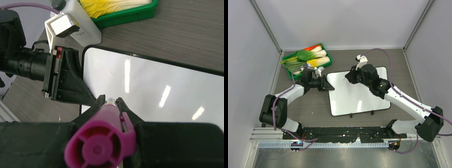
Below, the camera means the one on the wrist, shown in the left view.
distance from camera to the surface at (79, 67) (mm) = 303
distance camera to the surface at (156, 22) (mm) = 423
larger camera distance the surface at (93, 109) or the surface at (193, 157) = surface at (93, 109)
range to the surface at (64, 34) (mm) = 253
